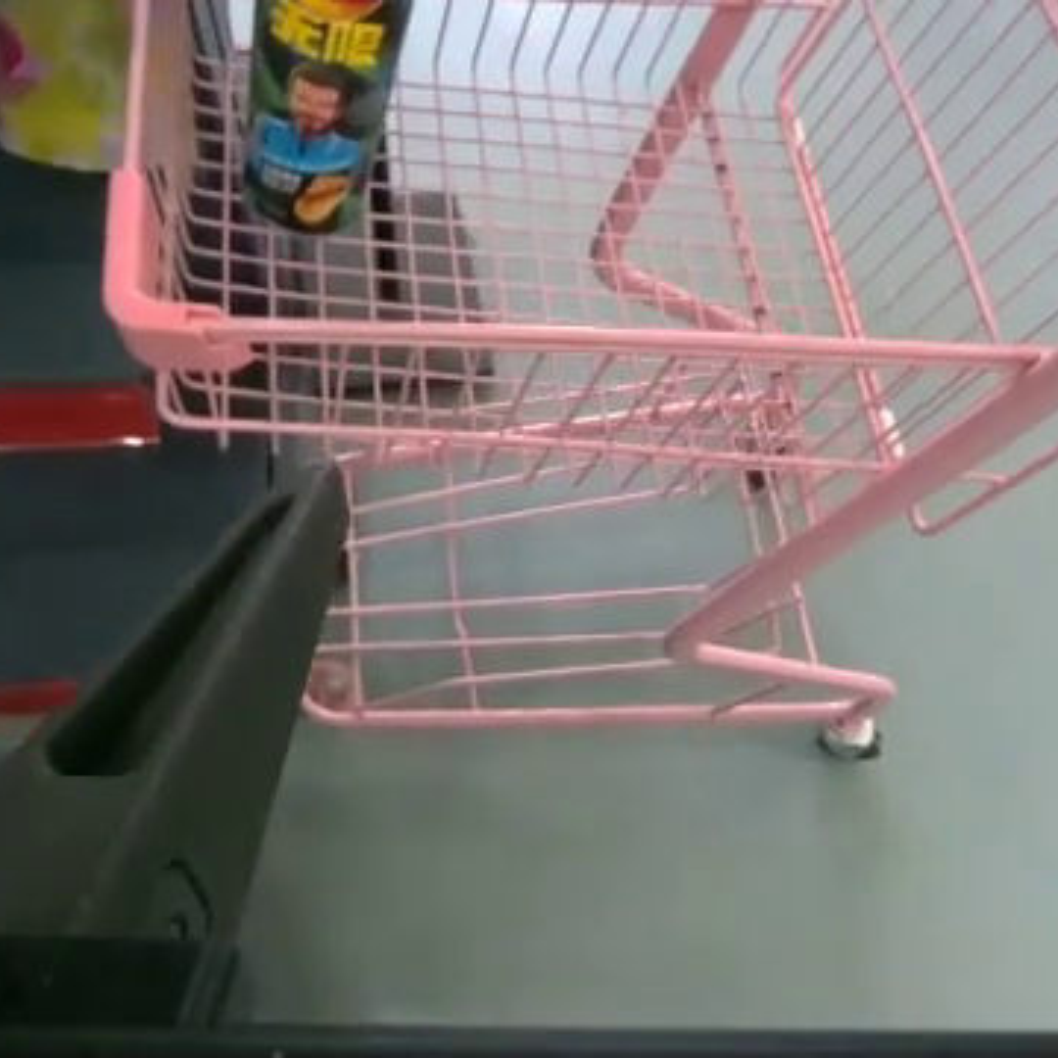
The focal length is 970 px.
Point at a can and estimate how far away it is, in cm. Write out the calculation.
Location: (324, 45)
Edge pixels: (247, 105), (382, 120)
Size in the image = √((382 - 247)² + (120 - 105)²) = 136 px
Actual size ≈ 6.4 cm
Depth = focal length × actual size / size in the image = 970 × 6.4 / 136 = 45.6 cm
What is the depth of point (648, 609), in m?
1.132
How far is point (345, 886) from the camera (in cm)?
96.9
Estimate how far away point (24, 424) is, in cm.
59.3
